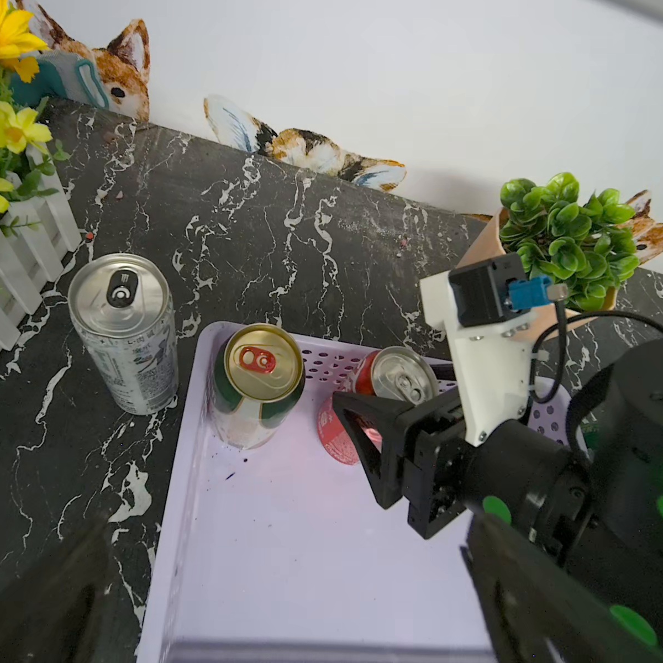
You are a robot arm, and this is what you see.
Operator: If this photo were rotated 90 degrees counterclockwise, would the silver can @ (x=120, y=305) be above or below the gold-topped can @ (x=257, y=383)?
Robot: Below
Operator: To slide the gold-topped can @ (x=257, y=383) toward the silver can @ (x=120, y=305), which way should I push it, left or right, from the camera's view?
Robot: Left
